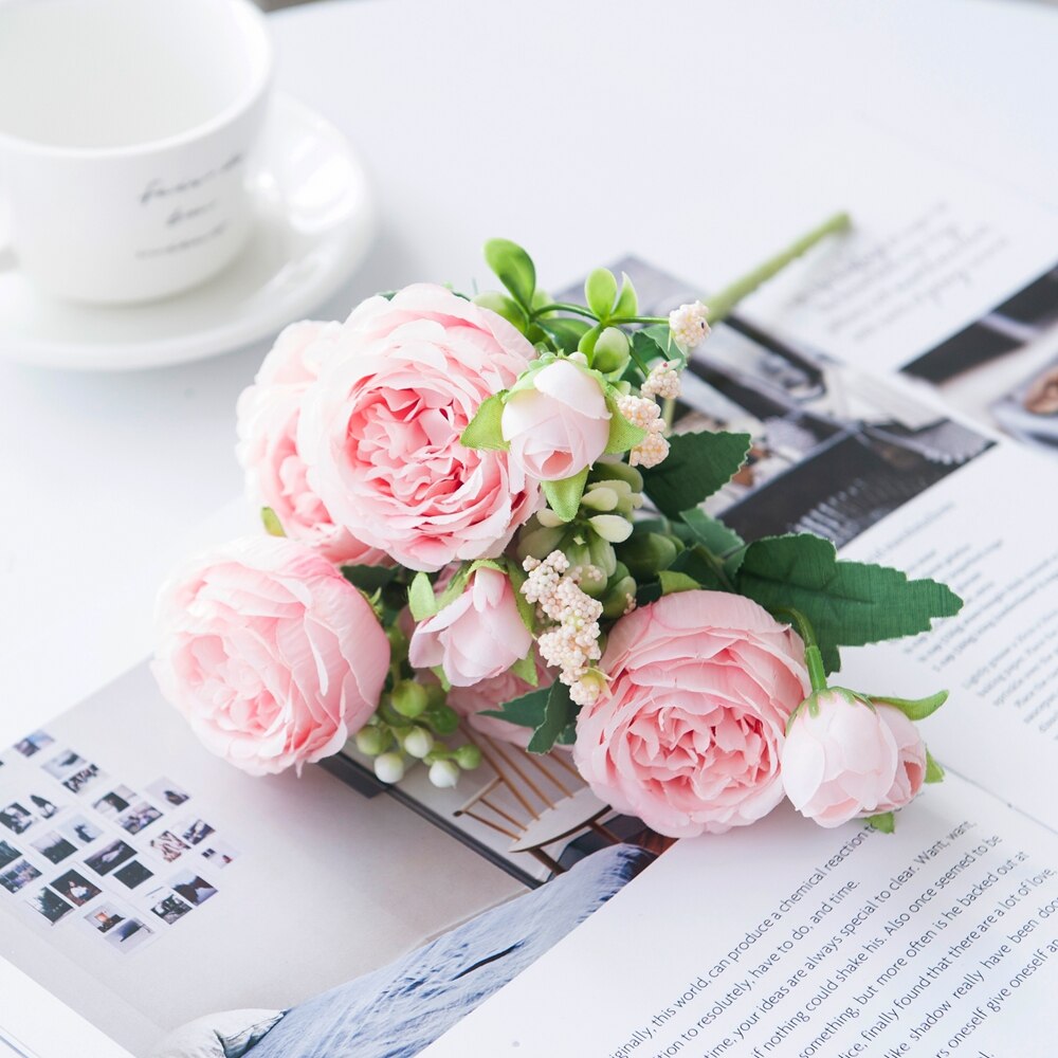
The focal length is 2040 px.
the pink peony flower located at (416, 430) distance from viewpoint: 43.6 cm.
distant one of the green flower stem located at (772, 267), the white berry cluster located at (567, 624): The green flower stem.
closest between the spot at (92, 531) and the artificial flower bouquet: The artificial flower bouquet.
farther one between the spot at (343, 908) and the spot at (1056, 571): The spot at (1056, 571).
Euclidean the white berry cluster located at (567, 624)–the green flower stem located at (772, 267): 23.5 cm.
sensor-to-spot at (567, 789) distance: 49.6 cm.
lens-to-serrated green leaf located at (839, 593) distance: 47.1 cm.
